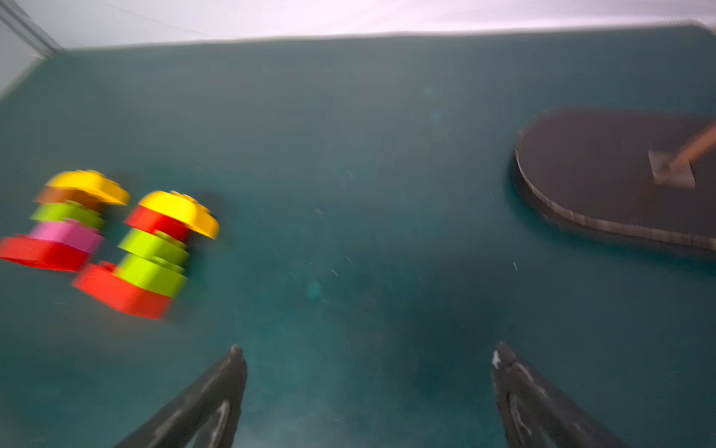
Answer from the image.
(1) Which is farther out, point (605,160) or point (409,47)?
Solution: point (409,47)
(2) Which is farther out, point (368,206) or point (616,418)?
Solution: point (368,206)
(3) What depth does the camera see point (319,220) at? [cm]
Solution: 24.5
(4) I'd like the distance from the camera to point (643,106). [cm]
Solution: 26.1
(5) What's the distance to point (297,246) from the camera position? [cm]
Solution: 23.5
